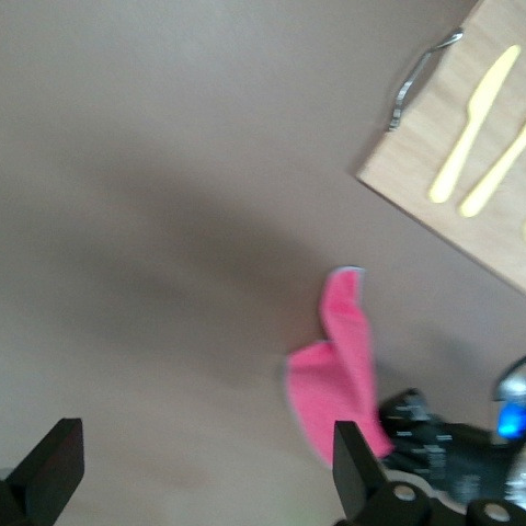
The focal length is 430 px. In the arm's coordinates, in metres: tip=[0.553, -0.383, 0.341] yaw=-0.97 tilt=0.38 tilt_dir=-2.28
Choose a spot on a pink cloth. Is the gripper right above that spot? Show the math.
Pink cloth: pixel (329, 382)
Spot straight below the gripper: (193, 187)
Gap right in the image ≈ 0.165 m
Gap up in the image ≈ -0.271 m
Image right, in the arm's axes = (cos(yaw), sin(yaw)) = (cos(-0.97), sin(-0.97)) = (0.565, -0.825)
Image up, in the arm's axes = (-sin(yaw), cos(yaw)) = (0.825, 0.565)
Move = gap right × image right + gap up × image up = 0.165 × (0.565, -0.825) + (-0.271) × (0.825, 0.565) = (-0.130, -0.289) m
New position = tip + move = (0.553, -0.383) + (-0.130, -0.289) = (0.423, -0.672) m
Length of the move = √((-0.130)² + (-0.289)²) = 0.317 m
Lined up (within 0.02 m)? 0.317 ≥ 0.02, so no
